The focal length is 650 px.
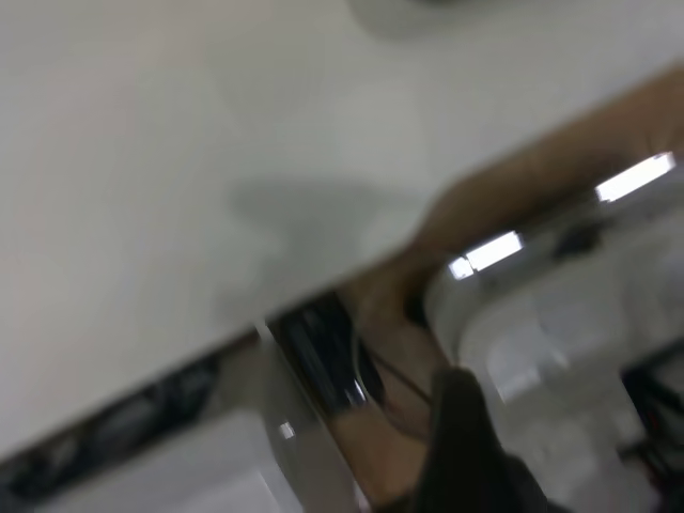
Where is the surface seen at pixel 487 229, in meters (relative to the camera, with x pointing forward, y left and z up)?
(0.465, -0.098, 0.025)

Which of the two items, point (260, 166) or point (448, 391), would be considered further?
point (260, 166)

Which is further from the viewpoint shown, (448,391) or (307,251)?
(307,251)

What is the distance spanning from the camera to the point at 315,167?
440 millimetres

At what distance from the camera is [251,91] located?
0.430m

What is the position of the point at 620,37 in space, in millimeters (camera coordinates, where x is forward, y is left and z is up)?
(441, -181, 151)

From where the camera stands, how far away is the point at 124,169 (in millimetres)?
431

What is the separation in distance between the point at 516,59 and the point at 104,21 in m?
0.267

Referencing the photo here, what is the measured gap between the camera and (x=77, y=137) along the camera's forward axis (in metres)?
0.426

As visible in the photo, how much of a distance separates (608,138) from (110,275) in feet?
1.154

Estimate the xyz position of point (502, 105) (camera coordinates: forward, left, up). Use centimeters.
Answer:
(44.2, -10.3, 10.7)

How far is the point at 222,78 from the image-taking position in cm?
42.8

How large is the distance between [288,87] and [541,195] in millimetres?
190

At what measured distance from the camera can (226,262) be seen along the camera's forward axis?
44.5 centimetres

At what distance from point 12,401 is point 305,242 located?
22.6 cm

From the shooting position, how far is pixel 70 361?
0.447m

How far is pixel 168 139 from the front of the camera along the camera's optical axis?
1.412ft

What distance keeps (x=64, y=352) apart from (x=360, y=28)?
11.52 inches

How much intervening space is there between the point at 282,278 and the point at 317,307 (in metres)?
0.042

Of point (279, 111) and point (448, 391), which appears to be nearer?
point (448, 391)

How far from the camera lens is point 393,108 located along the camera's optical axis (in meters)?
0.438
